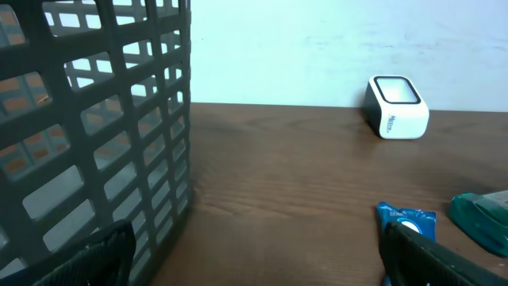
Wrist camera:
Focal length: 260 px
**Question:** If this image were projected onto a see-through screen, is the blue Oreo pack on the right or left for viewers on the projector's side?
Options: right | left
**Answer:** right

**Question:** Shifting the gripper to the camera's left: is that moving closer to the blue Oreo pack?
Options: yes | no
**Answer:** no

